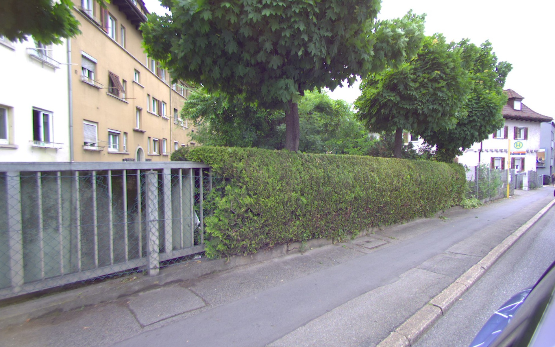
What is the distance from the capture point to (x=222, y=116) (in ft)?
42.9

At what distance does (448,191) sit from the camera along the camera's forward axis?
9.17m

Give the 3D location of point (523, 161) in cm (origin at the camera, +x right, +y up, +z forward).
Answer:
(2465, 86, 2832)

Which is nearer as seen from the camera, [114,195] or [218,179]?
[114,195]

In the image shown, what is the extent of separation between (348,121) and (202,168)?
35.0 ft

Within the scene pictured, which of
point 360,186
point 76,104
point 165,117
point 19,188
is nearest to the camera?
point 19,188

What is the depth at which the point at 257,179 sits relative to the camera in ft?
12.7

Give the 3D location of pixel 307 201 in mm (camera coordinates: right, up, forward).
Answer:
(532, -476, 4546)

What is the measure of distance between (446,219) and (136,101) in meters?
18.0

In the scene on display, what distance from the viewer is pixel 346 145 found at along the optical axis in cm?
1298

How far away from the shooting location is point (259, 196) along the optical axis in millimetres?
3876

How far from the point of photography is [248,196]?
382cm

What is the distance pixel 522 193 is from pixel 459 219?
50.9 ft

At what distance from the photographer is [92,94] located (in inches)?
534

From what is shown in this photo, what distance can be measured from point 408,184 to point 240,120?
25.2 feet

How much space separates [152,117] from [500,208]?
830 inches

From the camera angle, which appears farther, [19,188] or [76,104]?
[76,104]

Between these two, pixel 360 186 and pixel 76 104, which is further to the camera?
pixel 76 104

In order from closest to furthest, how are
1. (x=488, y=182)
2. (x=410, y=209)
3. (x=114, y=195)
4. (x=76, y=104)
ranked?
1. (x=114, y=195)
2. (x=410, y=209)
3. (x=76, y=104)
4. (x=488, y=182)

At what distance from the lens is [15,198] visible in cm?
243

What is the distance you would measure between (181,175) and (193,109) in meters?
8.46

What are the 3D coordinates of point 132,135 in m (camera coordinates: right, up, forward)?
(-8.78, 2.09, 17.86)

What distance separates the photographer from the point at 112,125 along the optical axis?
1537cm
